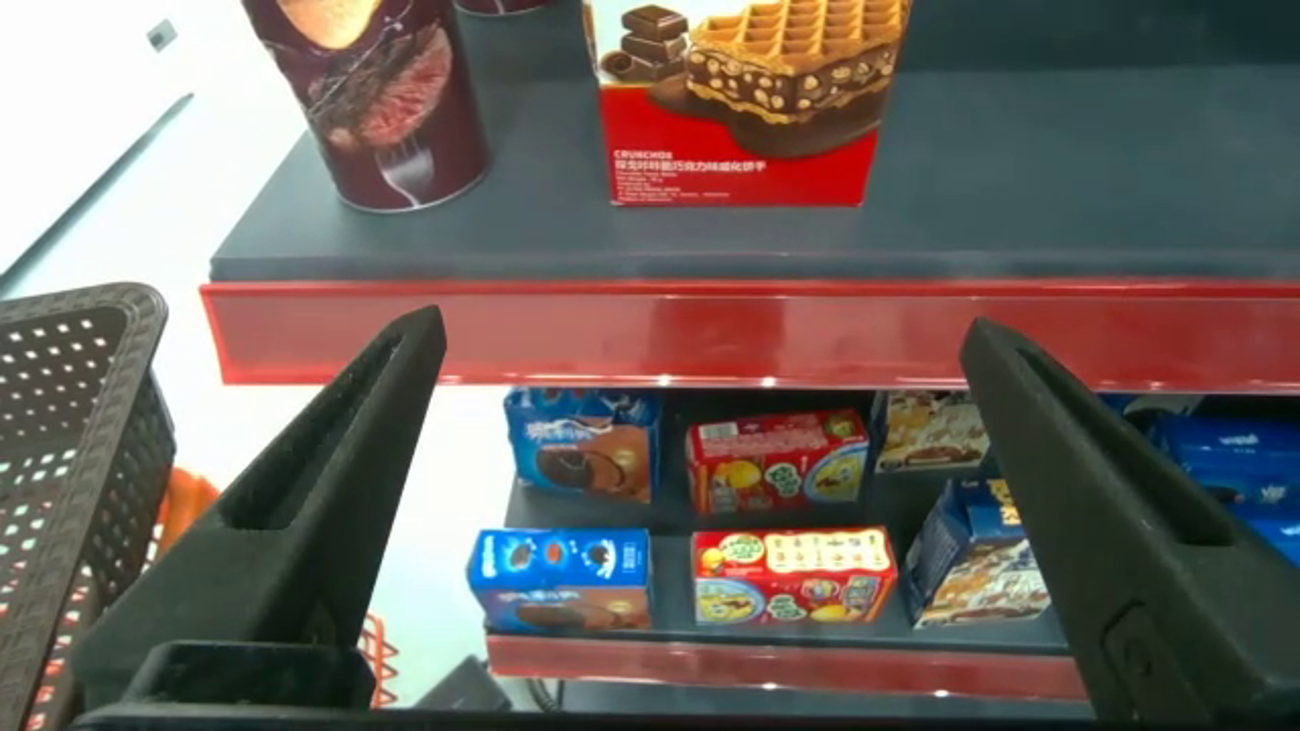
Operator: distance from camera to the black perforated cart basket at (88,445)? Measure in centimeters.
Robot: 26.9 centimeters
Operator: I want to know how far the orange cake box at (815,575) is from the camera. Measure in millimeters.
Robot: 495 millimeters
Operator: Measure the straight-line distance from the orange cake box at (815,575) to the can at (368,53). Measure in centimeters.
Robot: 43.5 centimeters
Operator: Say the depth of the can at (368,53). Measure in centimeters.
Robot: 21.7 centimeters
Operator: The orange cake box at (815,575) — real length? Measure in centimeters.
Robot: 14.9 centimeters
